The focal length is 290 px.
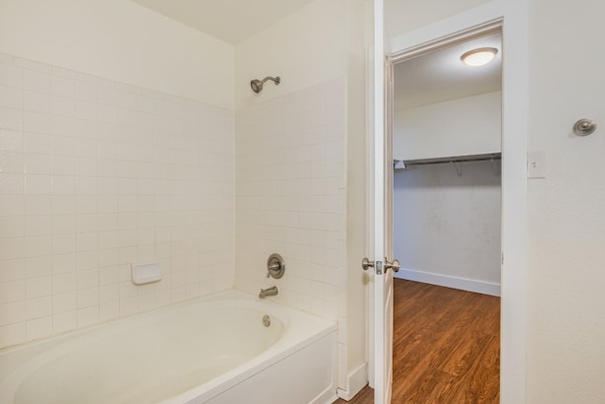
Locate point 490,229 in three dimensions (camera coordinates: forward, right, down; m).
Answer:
(3.52, 2.24, 0.32)

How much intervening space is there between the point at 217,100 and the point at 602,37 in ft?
6.99

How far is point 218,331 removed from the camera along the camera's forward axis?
1986 mm

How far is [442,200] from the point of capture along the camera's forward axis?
3891 mm

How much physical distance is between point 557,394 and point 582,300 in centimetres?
43

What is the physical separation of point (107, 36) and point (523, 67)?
2.19 meters

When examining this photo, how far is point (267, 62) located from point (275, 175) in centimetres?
83

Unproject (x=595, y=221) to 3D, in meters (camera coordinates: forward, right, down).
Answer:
(1.19, 1.17, 0.08)

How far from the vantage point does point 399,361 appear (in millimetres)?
2139

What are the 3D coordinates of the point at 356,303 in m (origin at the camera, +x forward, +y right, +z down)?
(1.81, 0.33, 0.62)

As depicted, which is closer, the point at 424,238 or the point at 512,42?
the point at 512,42

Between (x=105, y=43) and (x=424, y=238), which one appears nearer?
(x=105, y=43)

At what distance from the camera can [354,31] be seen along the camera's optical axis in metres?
1.78

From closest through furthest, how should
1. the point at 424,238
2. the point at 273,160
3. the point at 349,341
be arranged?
the point at 349,341, the point at 273,160, the point at 424,238

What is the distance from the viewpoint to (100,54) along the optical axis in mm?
1672

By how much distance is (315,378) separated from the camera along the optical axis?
160 centimetres

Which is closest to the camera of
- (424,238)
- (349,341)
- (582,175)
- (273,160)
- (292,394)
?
(582,175)

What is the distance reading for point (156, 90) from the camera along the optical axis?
75.3 inches

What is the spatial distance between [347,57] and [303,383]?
1.81 metres

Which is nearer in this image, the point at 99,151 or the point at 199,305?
the point at 99,151

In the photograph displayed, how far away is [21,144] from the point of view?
143 centimetres

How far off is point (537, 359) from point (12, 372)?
2.28 m

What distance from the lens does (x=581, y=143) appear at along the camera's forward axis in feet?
3.97
